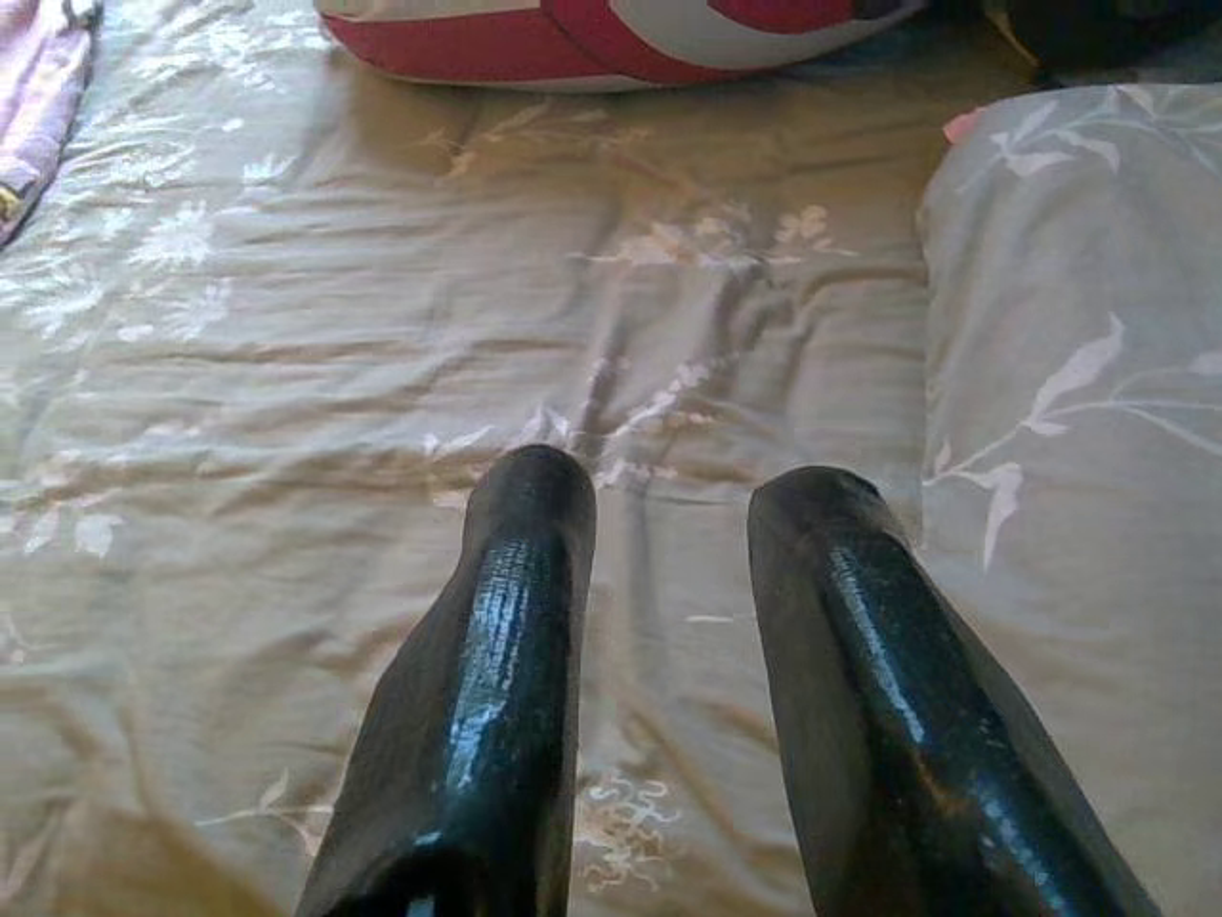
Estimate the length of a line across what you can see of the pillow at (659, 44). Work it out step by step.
Real size ≈ 45.7 cm
Opposite edges: (344, 44), (844, 44)
Size in the image = 844 − 344 = 500 px
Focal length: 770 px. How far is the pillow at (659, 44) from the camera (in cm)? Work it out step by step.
Depth = focal length × real size ÷ size in the image = 770 × 45.7 ÷ 500 = 70.4 cm
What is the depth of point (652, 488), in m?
0.50
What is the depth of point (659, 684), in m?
0.43
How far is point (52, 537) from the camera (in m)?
0.52
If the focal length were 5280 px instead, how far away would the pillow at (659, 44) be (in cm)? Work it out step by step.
Depth = focal length × real size ÷ size in the image = 5280 × 45.7 ÷ 500 = 482.6 cm
